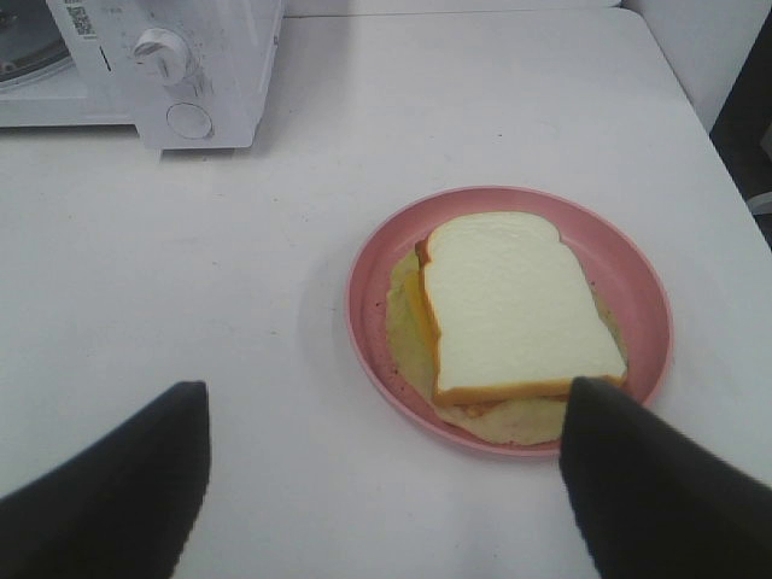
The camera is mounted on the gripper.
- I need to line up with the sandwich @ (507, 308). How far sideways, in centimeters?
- 7.8 cm right.
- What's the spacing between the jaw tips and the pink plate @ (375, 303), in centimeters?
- Roughly 30.2 cm.
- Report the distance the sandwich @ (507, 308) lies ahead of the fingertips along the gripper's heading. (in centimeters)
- Roughly 22.6 cm.
